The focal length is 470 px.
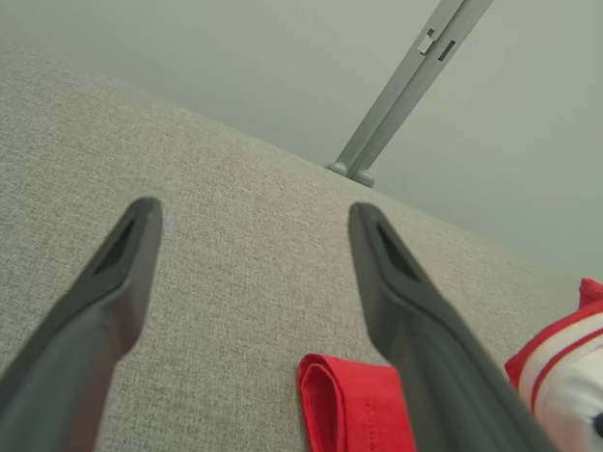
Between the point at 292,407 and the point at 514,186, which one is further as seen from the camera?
the point at 514,186

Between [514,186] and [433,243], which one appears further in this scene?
[514,186]

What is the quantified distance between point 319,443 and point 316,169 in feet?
0.87

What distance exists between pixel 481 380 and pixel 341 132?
713 mm

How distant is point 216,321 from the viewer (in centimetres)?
23.5

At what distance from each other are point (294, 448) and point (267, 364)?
0.127 ft

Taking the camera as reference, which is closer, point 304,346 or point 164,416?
point 164,416

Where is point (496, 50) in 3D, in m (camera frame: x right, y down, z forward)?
(0.288, -0.261, 0.721)

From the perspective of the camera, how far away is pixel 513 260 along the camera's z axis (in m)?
0.50

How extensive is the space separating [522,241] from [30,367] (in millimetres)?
970

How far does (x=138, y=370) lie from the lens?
0.641 ft

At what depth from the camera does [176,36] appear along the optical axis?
2.063 ft

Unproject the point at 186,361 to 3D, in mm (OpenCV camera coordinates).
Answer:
(-51, 61, 211)

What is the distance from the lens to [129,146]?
308 mm

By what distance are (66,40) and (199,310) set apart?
55.6cm

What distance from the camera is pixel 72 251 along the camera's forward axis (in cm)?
21.9

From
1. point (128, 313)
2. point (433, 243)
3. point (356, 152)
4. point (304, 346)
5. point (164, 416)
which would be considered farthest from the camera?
point (356, 152)

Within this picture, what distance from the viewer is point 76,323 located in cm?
7.3

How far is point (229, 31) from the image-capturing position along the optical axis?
0.64 m

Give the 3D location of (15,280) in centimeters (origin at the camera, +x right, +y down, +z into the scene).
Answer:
(-12.4, 2.5, 19.3)

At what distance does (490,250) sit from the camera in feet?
1.59

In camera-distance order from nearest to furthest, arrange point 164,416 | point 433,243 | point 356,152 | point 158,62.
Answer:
1. point 164,416
2. point 433,243
3. point 158,62
4. point 356,152

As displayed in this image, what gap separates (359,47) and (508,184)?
0.37 m
